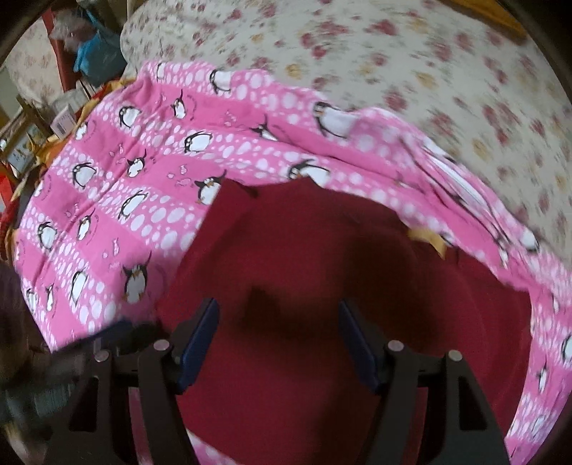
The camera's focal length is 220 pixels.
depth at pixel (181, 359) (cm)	6
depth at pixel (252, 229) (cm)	17
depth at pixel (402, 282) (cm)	14
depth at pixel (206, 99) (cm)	28
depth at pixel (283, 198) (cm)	18
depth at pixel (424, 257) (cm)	16
